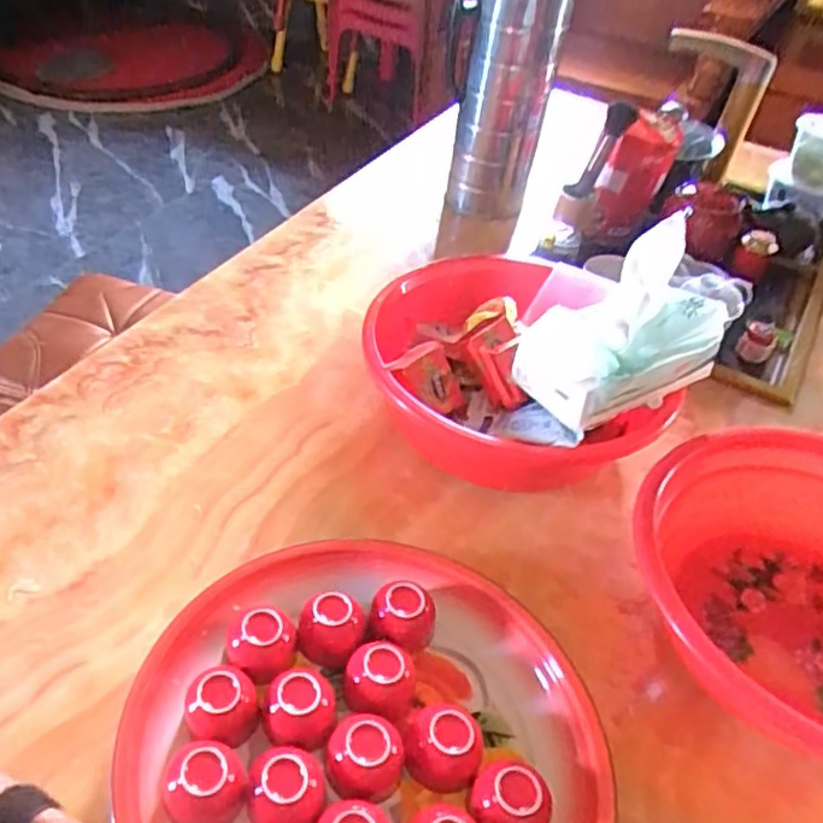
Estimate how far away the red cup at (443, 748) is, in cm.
51.7
